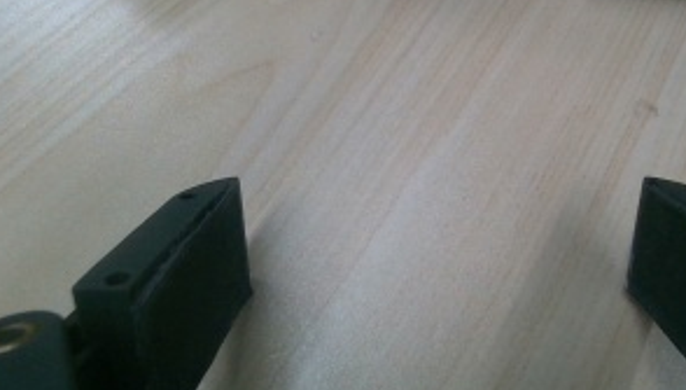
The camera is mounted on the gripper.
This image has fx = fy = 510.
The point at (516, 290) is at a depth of 10.3 centimeters.
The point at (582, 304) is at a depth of 10.0 centimeters.
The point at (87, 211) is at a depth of 11.7 centimeters.
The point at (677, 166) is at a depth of 11.2 centimeters.
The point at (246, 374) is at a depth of 9.9 centimeters.
